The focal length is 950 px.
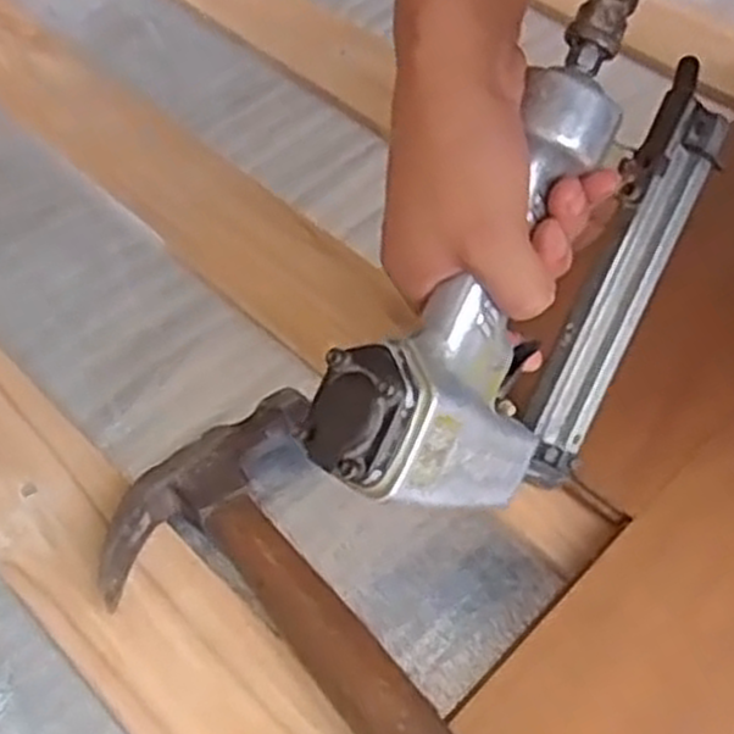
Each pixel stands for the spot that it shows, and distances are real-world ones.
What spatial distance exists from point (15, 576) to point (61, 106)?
1.271 feet

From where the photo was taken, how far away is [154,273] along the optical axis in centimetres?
62.7

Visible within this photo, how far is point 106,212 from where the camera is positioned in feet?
2.18

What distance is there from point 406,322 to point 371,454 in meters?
0.21

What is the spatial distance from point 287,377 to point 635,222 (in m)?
0.23

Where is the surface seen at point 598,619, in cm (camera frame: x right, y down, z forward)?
(11.0, 12.0, 45.7)

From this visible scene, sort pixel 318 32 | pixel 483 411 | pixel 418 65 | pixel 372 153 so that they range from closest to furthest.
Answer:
pixel 418 65 < pixel 483 411 < pixel 372 153 < pixel 318 32

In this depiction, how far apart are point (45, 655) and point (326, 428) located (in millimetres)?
196

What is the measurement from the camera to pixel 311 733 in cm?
44.7

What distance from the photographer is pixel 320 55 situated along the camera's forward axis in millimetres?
760

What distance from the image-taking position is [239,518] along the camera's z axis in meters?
0.48

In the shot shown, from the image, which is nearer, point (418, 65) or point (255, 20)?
point (418, 65)

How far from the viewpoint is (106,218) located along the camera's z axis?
660 millimetres

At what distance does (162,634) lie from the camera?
47.1 centimetres

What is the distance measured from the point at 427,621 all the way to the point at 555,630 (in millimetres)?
66

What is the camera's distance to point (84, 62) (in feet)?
2.50

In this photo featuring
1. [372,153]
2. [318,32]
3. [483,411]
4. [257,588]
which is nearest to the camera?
[483,411]

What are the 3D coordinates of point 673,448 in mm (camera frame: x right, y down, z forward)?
(165, 44, 513)

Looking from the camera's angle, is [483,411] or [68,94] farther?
[68,94]

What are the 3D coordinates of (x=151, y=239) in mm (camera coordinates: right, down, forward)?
(-147, -87, 649)

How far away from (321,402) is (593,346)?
5.95 inches

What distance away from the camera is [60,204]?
66.8 centimetres
